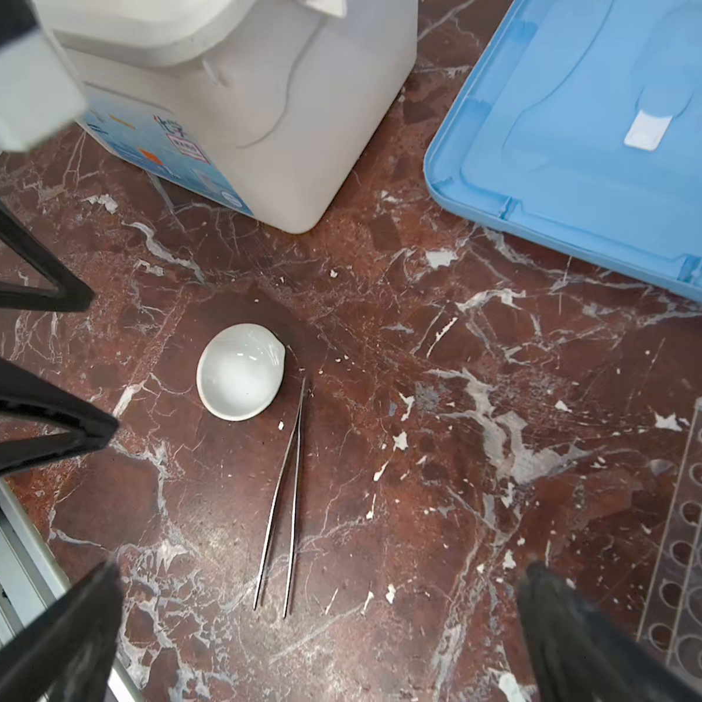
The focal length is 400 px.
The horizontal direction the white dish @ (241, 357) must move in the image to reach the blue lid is right.
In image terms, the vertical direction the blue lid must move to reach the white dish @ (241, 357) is down.
